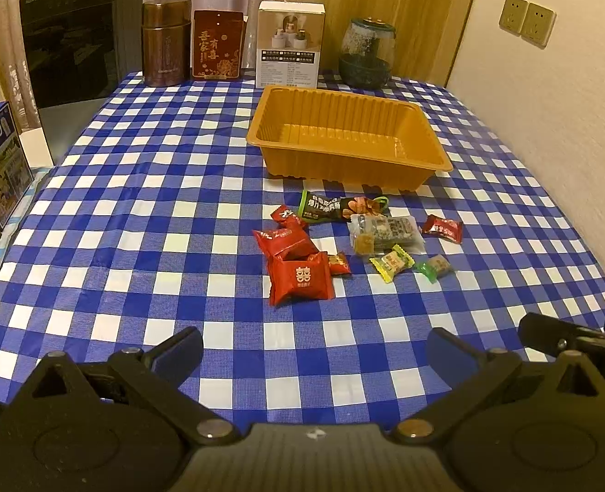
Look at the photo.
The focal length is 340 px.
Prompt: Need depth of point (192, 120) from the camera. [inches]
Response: Roughly 21.8 in

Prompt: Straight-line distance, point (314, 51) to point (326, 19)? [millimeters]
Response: Roughly 162 mm

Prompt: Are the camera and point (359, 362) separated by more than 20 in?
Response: Nope

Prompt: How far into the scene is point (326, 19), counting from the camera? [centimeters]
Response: Roughly 69.6 cm

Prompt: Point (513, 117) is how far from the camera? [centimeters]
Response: Roughly 61.3 cm

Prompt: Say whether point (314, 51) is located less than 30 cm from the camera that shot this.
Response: Nope

